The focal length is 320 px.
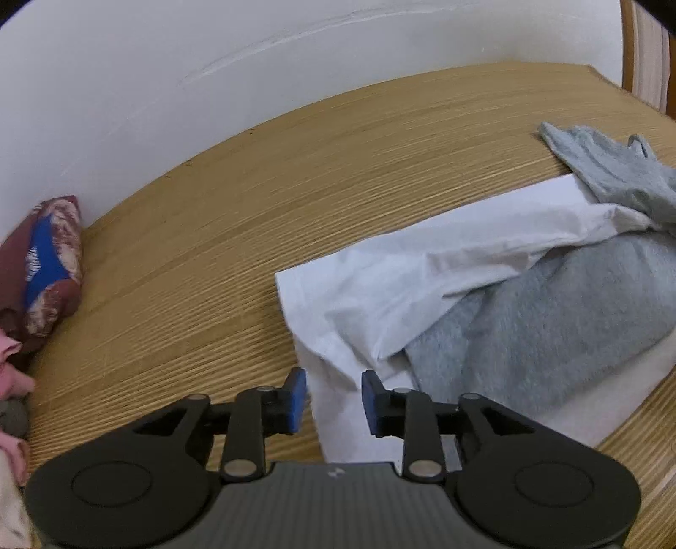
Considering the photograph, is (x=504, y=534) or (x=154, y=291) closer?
(x=504, y=534)

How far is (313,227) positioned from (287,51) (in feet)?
1.300

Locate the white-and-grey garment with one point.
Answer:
[499, 304]

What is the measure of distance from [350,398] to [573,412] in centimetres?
13.8

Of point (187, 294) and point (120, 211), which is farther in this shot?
point (120, 211)

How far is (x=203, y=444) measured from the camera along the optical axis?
0.247 ft

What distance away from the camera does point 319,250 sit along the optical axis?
10.05 inches

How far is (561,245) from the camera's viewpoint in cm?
19.7

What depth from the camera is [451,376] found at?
0.570 feet

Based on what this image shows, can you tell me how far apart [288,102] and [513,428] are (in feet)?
1.939

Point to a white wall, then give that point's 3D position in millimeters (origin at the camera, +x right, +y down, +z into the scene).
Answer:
(211, 63), at (-216, -390, 393)

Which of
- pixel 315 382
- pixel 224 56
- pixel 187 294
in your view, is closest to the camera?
pixel 315 382

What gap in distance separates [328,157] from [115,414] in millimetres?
356

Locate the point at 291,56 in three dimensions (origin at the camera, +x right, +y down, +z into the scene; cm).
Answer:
(-8.4, -41.5, 43.1)

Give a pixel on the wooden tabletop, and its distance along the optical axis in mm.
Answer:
[220,237], 310 mm

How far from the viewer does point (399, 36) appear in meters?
0.437

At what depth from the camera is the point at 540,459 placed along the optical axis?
2.09 inches

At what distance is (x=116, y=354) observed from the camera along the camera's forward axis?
0.830ft

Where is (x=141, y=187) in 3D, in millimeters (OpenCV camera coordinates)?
(-389, -208, 502)

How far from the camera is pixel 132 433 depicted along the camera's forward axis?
6.2 centimetres
